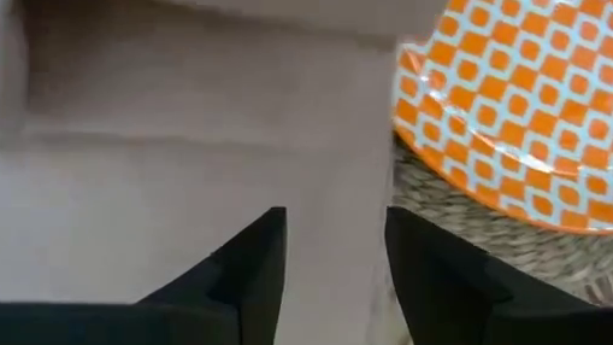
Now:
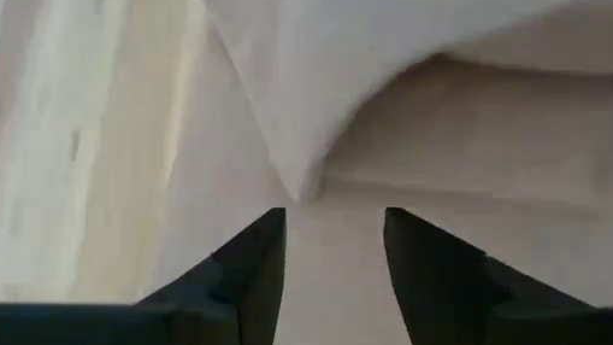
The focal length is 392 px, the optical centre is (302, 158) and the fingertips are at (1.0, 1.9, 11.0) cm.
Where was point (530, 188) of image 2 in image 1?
[222, 133]
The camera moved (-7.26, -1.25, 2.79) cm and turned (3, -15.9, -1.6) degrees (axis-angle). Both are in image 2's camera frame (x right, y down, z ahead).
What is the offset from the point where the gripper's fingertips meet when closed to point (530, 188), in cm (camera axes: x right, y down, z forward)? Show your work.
In image 1: (222, 133)
Lens distortion: small
Corrected for the turn = (222, 133) rotated by (-3, 15.9, 1.6) degrees = (332, 153)
Disparity in x = 332 - 530 = -198 px
Pixels from centre = 332 - 302 = 30 px
Depth = (focal length × move right - pixels from centre × move ahead) / disparity = (392 × (-7.26) - 30 × 2.79) / (-198) = (-2845.92 - 83.7) / (-198) = -2929.62 / (-198) = 14.8 cm
Right of the camera = (x - centre x) × depth / focal length = (530 - 302) × 14.8 / 392 = 8.6 cm
Down from the camera = (y - centre y) × depth / focal length = (188 - 158) × 14.8 / 392 = 1.1 cm
From the fingertips = (right, down, depth) - fingertips = (8.6, 1.1, 14.8) - (1.0, 1.9, 11.0) = (7.6, -0.8, 3.8) cm
Between the fingers? no
